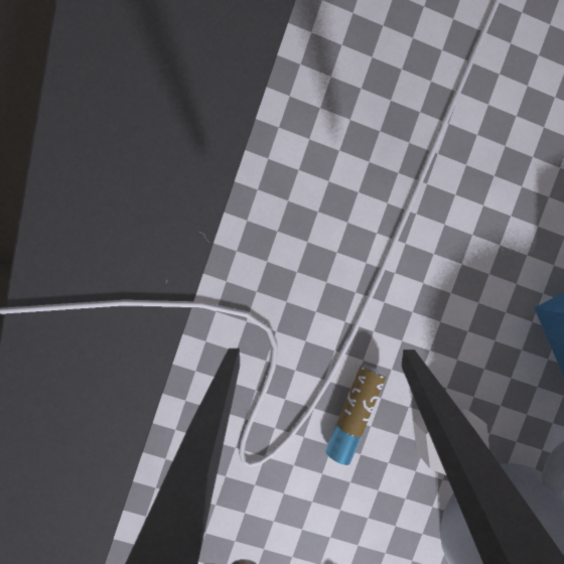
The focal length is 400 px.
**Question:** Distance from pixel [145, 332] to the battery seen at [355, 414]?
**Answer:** Approximately 4.5in.

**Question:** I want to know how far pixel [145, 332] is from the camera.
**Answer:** Approximately 8.0in.

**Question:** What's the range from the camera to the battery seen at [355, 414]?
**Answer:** Approximately 7.9in.

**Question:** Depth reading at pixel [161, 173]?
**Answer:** Approximately 7.8in.

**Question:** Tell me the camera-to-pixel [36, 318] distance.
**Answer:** Approximately 7.8in.

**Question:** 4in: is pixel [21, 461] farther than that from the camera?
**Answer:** Yes.

